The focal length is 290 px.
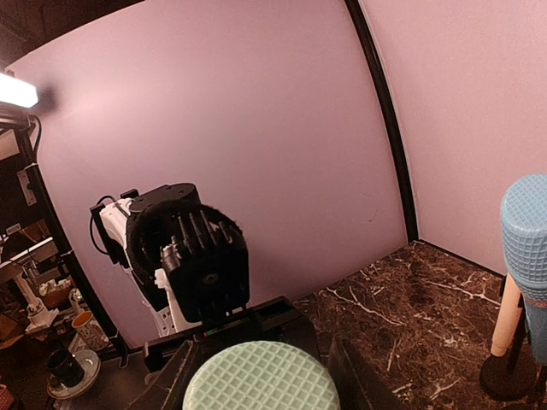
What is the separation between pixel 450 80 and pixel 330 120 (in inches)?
13.93

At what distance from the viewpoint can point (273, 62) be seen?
723 millimetres

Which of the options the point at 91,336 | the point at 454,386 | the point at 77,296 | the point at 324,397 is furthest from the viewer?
the point at 77,296

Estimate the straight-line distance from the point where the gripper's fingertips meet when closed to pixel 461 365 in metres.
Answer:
0.535

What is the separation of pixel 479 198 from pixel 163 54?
34.58 inches

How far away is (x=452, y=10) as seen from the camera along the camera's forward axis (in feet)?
1.469

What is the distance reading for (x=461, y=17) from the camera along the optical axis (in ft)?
1.439

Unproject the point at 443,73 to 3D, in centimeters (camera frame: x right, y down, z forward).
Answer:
(42.8, -31.9, 56.9)

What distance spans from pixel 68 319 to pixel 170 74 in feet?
3.525

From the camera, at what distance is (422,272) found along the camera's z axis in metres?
0.717

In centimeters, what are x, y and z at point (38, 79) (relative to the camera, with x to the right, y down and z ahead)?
(-60.9, -33.9, 56.8)

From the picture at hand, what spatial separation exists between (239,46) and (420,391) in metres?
0.873

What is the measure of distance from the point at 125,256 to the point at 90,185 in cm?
31.5

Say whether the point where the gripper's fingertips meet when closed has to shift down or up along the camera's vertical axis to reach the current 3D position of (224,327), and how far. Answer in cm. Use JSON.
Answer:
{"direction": "down", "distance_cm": 2.1}

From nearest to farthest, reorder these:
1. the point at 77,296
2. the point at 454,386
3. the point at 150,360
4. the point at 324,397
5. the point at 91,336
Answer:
the point at 324,397 < the point at 150,360 < the point at 454,386 < the point at 91,336 < the point at 77,296

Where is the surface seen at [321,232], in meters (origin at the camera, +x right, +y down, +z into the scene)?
(0.164, 0.079, 0.847)

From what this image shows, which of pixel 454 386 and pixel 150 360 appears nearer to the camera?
pixel 150 360

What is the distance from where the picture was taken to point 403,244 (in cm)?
94.8

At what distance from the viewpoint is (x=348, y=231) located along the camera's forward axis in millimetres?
872

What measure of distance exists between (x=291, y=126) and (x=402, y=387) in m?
0.667

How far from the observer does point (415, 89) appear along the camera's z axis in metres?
0.684

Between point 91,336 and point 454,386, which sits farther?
point 91,336

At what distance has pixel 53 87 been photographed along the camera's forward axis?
0.587 meters

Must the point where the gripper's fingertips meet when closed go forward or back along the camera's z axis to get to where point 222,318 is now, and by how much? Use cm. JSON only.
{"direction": "forward", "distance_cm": 7.8}

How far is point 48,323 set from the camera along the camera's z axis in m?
0.972

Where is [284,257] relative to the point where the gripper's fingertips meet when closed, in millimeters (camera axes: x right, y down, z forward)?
(52, 96, 735)
